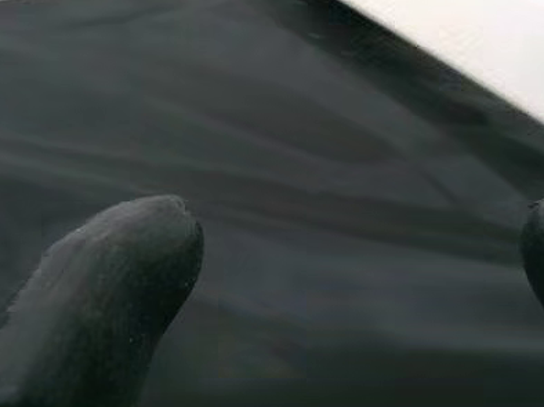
[request] Between the point at (122, 210) and the point at (340, 239), which is at greater depth?
[reply] the point at (340, 239)
[request] Depth estimate for the point at (198, 47), please.
[reply] 350 millimeters
[request] Tell me which of the point at (109, 374) and the point at (21, 204) is more distant from the lens.
[reply] the point at (21, 204)
[request] quick q: the point at (40, 138) under 140 millimeters from the cam? (yes/no)
[reply] no
[request] How much distance separates the camera from the point at (461, 156)?
[reply] 257 millimeters
[request] Estimate the real-world distance between the point at (461, 156) and the point at (40, 138).
[reply] 199 millimeters
[request] distance the point at (122, 210) and the point at (198, 47)
[reply] 283 millimeters
